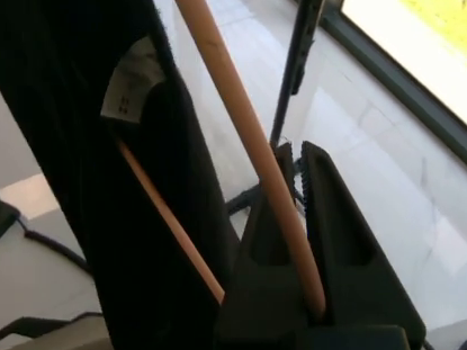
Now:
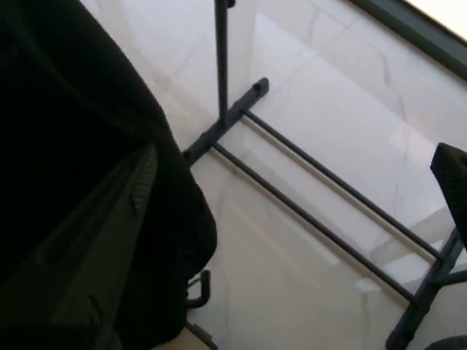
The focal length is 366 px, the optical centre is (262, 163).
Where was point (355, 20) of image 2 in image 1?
[403, 120]
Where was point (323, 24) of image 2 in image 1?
[373, 118]
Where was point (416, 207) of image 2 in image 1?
[430, 310]
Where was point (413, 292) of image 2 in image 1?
out of view
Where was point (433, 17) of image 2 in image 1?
out of view
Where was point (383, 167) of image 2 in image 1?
[403, 262]
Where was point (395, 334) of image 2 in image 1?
out of view
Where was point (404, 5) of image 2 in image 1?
[452, 116]
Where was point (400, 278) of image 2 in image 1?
out of view
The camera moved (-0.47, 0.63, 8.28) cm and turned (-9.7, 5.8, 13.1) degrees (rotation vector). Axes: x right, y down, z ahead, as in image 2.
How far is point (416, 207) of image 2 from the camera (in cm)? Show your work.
Same point in image 1: (430, 310)
Lens distortion: small
With the camera's turn undone = (430, 310) rotated by (9.7, -5.8, -13.1) degrees = (401, 204)
Shift in x = 401 − 416 = -15 px
Pixels from centre = 401 − 262 = 139 px
Depth = (focal length × move right − pixels from centre × move ahead) / shift = (366 × (-0.47) − 139 × 8.28) / (-15) = (-172.02 − 1150.92) / (-15) = -1322.94 / (-15) = 88.2 cm
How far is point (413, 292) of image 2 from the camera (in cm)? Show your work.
Same point in image 1: out of view, so can't triangulate
Estimated depth ≈ 82.6 cm
